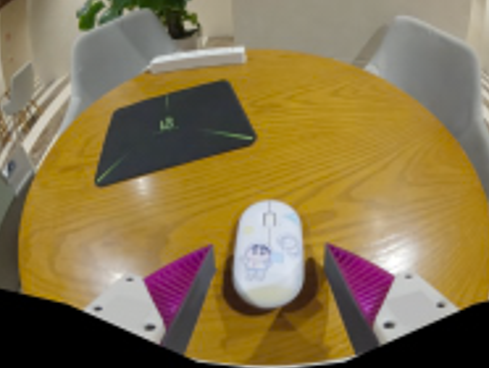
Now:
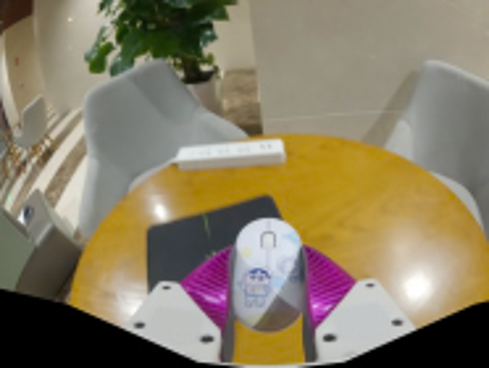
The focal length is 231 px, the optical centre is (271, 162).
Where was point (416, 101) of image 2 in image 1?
[385, 48]
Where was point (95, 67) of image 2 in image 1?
[85, 23]
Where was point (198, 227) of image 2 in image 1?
[158, 103]
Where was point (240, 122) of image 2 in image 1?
hidden
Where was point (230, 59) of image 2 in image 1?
[213, 25]
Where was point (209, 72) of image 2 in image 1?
[191, 30]
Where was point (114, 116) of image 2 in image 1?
[99, 58]
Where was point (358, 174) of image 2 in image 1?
[313, 72]
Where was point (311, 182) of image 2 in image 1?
[267, 74]
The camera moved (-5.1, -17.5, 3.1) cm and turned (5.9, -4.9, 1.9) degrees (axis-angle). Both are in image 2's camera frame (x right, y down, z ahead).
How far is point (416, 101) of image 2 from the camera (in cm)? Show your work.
Match in image 1: (385, 48)
Lens distortion: too large to triangulate
Depth by eye ≈ 79.0 cm
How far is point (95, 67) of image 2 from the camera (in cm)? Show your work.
Match in image 1: (85, 23)
Lens distortion: too large to triangulate
Depth by eye ≈ 115.1 cm
